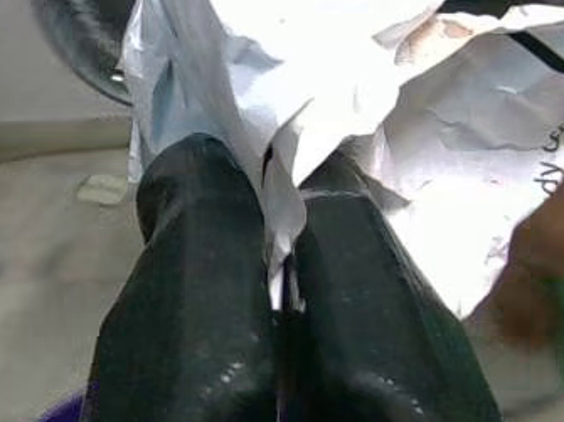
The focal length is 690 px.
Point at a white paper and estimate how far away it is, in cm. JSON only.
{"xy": [253, 51], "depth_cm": 7.4}
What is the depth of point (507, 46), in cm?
9.3
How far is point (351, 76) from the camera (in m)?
0.077
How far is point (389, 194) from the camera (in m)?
0.096
